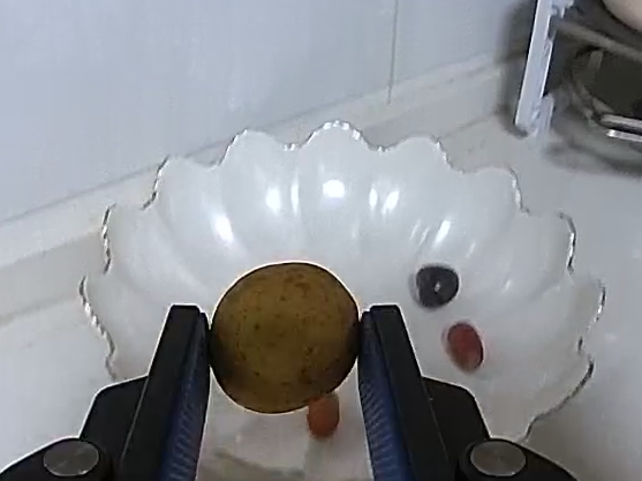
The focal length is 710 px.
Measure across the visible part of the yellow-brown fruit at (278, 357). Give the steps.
Real size: about 2.8 cm
Endpoints: (263, 414), (304, 262)
Size in pixels = sqrt((304 - 263)^2 + (414 - 262)^2) = 157 px
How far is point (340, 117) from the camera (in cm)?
55.0
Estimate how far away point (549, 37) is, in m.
0.556
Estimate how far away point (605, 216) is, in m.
0.525
